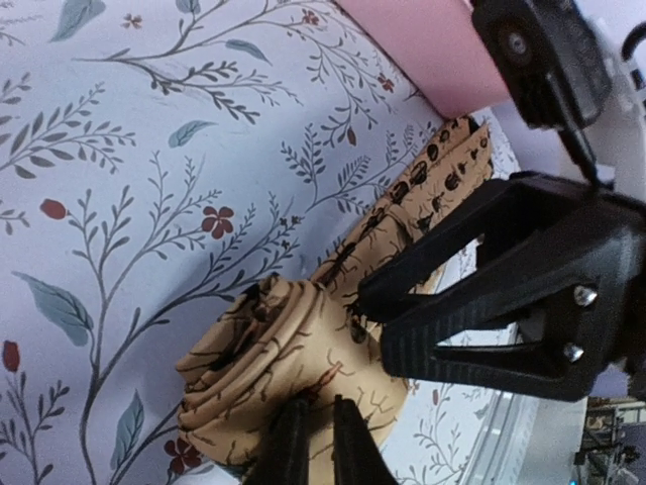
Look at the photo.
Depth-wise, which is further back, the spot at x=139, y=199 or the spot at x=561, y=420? spot at x=561, y=420
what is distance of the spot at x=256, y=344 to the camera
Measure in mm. 90
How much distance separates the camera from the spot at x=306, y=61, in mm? 187
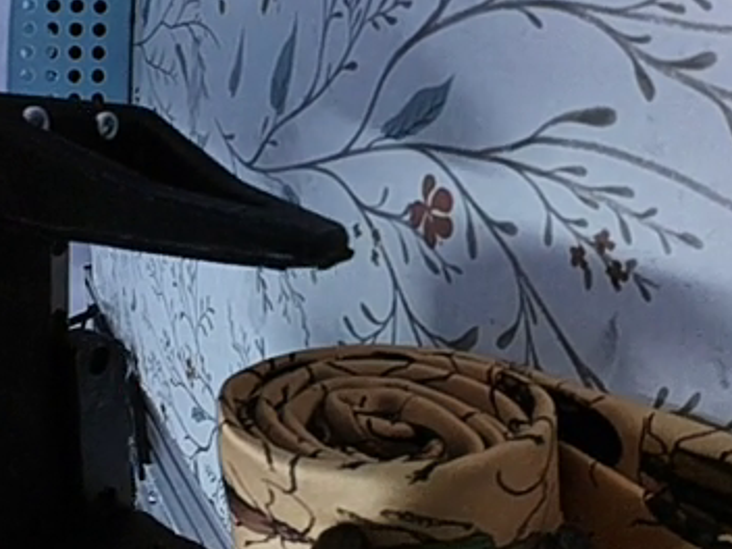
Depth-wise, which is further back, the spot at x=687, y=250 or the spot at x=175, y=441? spot at x=175, y=441
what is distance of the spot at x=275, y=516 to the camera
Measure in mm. 102
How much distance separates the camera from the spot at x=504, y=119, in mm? 124
